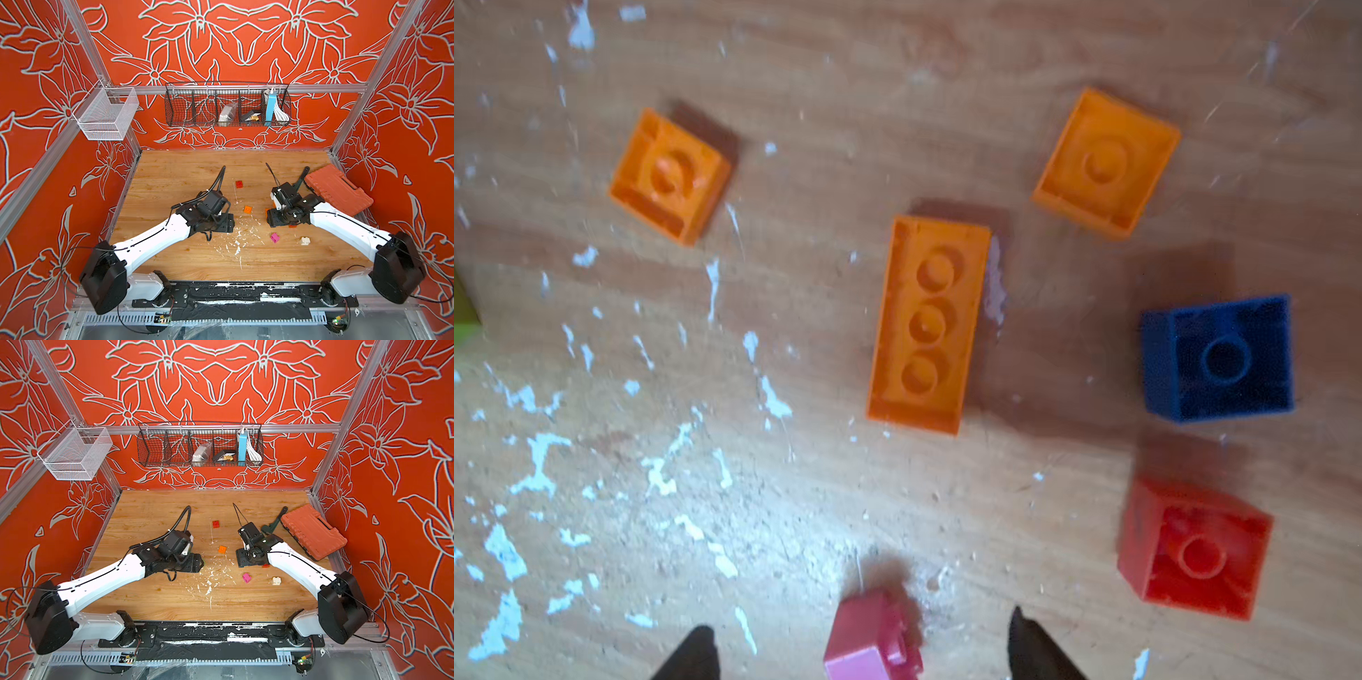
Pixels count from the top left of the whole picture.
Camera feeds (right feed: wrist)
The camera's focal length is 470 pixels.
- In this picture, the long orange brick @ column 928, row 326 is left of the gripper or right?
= right
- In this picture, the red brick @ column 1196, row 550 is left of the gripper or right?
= right
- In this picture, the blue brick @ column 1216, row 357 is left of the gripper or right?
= right
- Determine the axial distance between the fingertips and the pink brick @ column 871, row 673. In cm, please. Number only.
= 3.4
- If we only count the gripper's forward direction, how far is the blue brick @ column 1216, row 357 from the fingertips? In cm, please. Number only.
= 6.9
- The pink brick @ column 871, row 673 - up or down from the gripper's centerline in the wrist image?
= down
